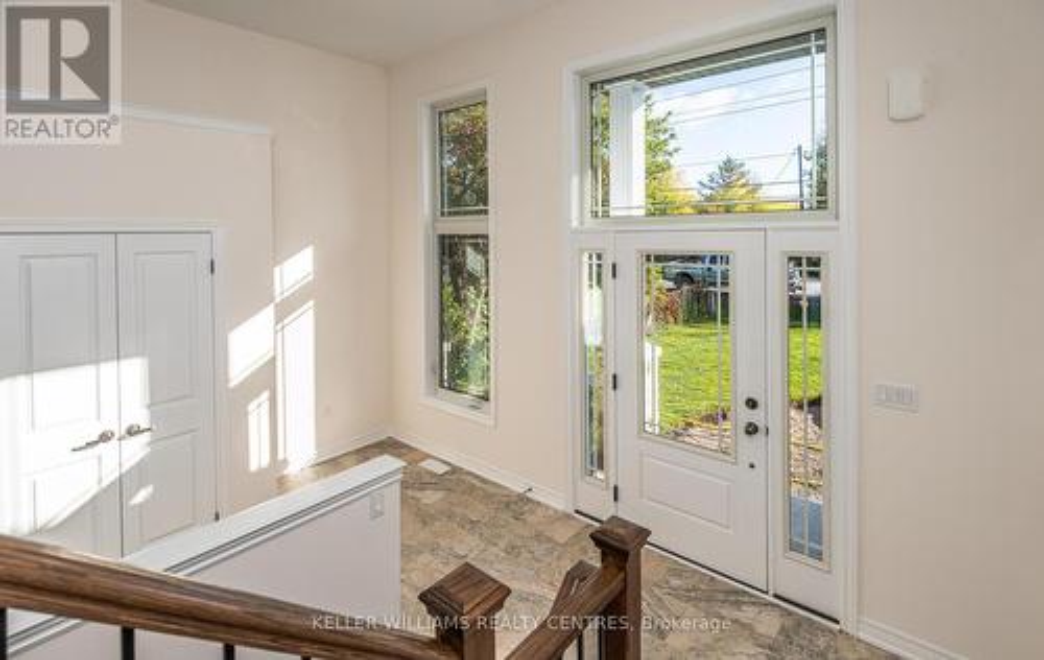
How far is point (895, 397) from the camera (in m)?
2.757
